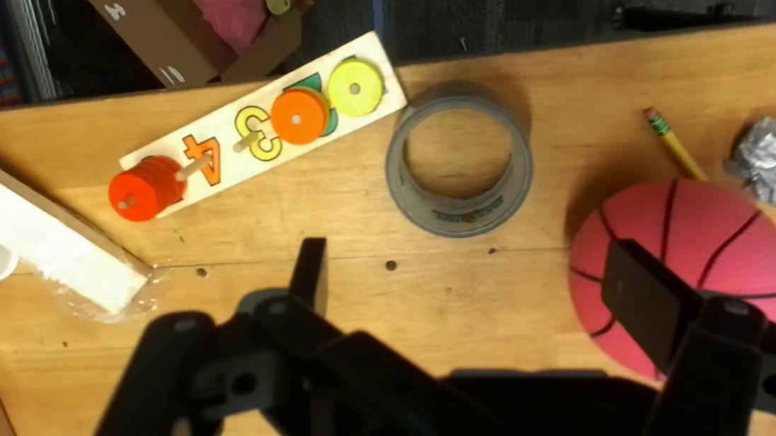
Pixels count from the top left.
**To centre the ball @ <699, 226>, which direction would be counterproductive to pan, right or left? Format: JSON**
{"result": "left"}

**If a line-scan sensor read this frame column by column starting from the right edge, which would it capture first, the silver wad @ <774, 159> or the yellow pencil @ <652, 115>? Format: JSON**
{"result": "the silver wad"}

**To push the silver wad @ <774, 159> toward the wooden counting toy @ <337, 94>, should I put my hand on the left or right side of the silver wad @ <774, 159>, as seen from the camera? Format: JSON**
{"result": "right"}

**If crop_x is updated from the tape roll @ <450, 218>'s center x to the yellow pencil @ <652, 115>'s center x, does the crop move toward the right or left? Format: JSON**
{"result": "right"}

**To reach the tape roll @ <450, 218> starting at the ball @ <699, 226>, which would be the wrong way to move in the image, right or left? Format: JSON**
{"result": "right"}

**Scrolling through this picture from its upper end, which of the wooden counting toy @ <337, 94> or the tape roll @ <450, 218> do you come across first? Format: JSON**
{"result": "the wooden counting toy"}

